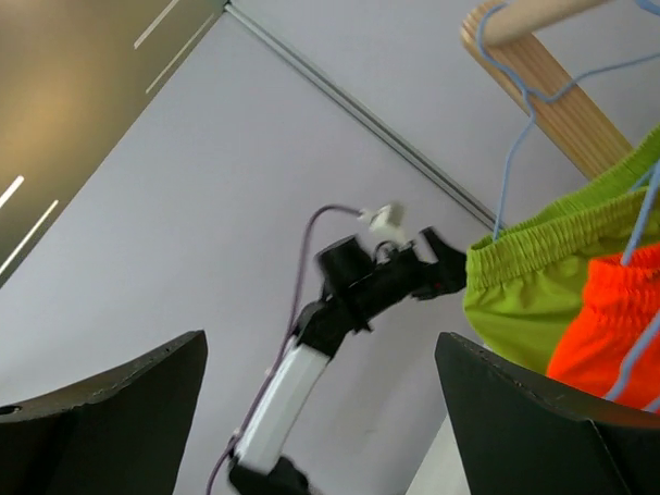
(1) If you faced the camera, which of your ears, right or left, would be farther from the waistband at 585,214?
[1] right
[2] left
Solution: 1
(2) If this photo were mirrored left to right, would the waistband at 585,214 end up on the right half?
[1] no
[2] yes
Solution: 1
